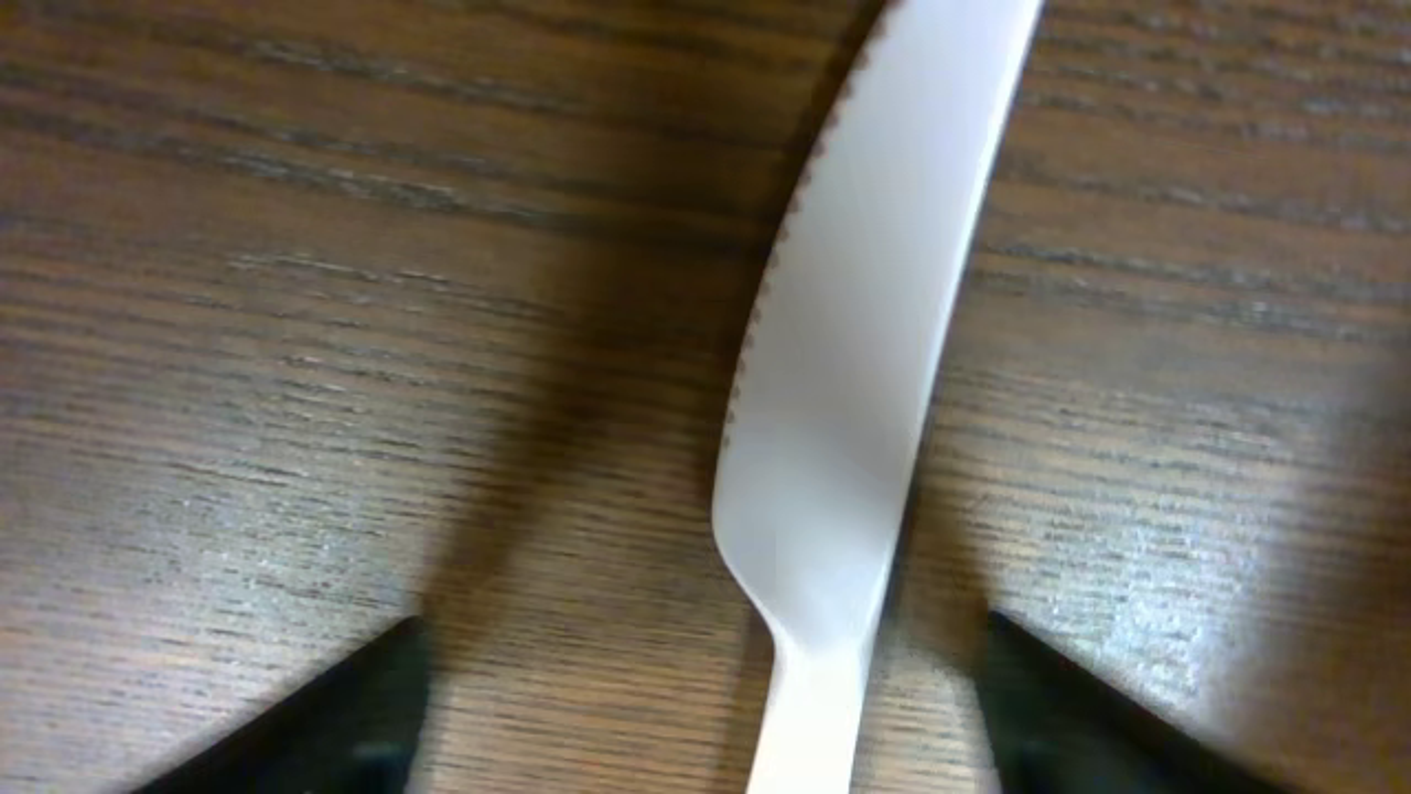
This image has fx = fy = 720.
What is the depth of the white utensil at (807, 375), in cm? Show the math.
Actual size: about 2.1 cm
Edge pixels: (742, 359), (926, 404)
Size in the image = sqrt((926 - 742)^2 + (404 - 359)^2) = 189 px
Depth = focal length * actual size / size in the image = 720 * 2.1 / 189 = 8.0 cm
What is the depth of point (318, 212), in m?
0.08
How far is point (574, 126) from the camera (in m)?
0.07
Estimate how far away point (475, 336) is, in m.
0.08
